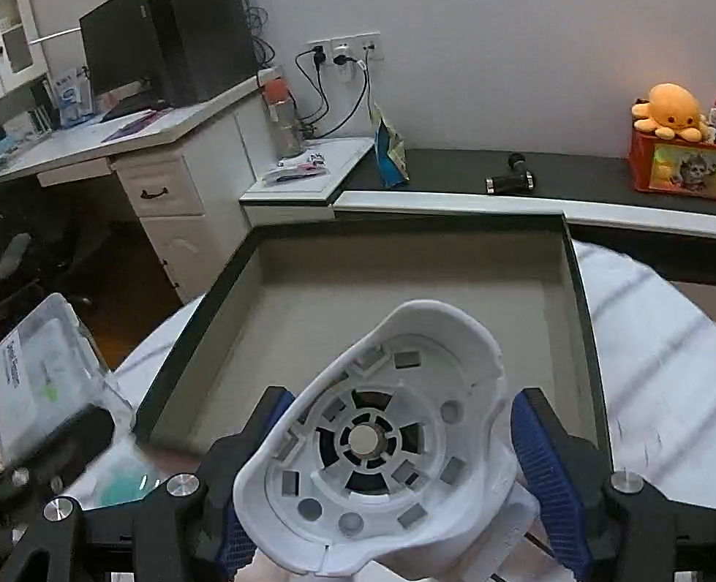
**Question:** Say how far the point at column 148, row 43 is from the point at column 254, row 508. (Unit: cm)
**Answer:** around 166.2 cm

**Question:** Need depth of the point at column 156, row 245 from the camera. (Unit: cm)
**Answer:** around 133.5 cm

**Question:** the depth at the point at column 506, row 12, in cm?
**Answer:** around 100.4 cm

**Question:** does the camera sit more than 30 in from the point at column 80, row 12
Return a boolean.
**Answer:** true

